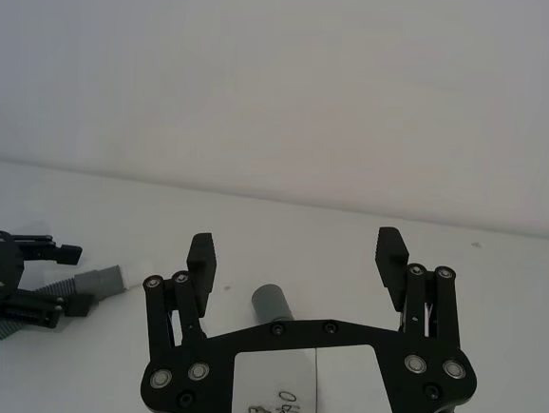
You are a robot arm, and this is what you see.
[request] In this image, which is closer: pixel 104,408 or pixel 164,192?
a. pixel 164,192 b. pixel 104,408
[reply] b.
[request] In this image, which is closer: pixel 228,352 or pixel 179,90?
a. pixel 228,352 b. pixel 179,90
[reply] a.
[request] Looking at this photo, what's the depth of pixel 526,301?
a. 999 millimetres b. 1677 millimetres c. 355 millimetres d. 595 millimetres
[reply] c.
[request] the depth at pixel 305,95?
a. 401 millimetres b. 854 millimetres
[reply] a.
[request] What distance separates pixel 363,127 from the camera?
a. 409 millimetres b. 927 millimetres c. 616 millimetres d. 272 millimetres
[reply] a.
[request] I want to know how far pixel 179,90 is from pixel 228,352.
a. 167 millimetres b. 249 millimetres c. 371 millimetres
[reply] c.
